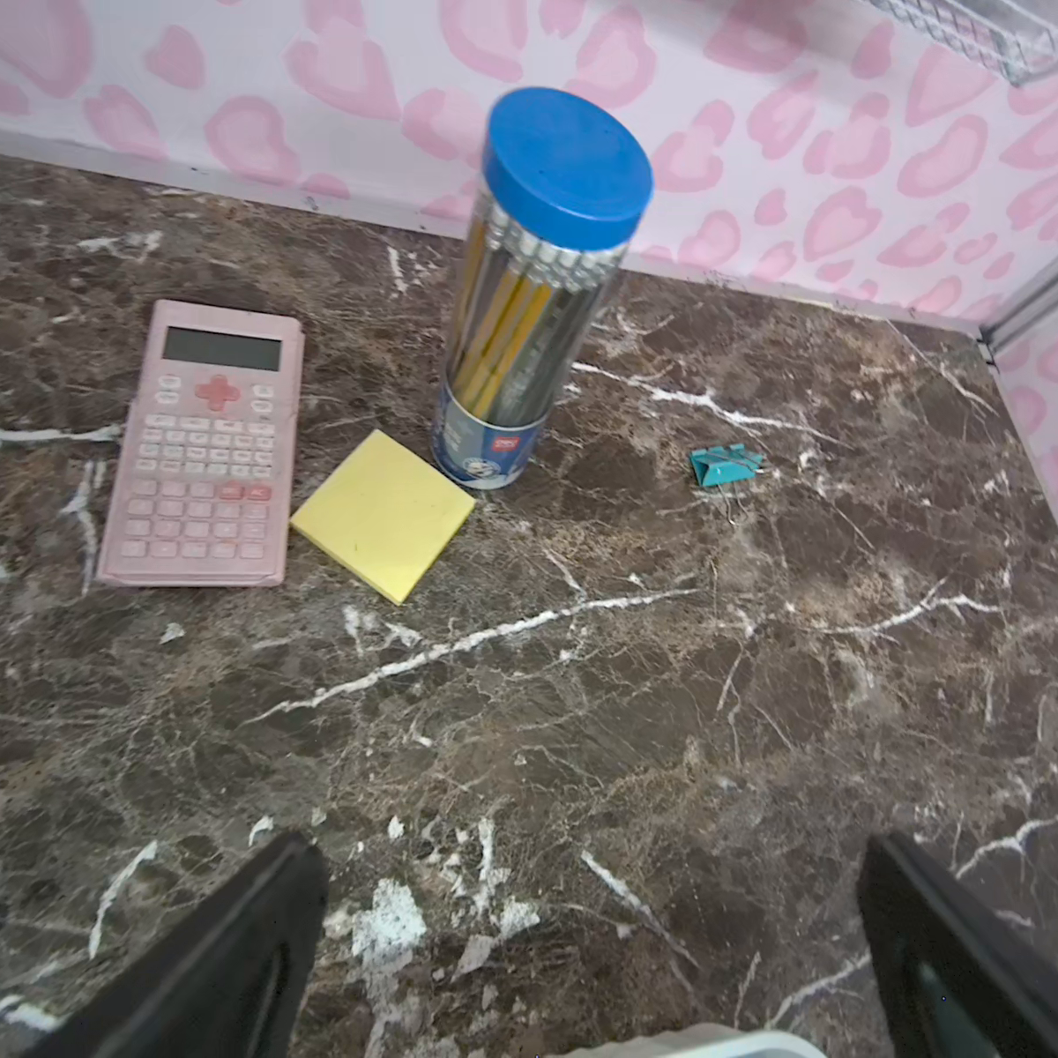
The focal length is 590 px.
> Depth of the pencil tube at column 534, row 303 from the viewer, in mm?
254mm
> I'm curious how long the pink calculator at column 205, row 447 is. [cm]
16cm
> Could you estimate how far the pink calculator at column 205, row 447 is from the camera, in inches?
13in
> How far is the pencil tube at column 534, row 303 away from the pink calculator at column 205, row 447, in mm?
204mm
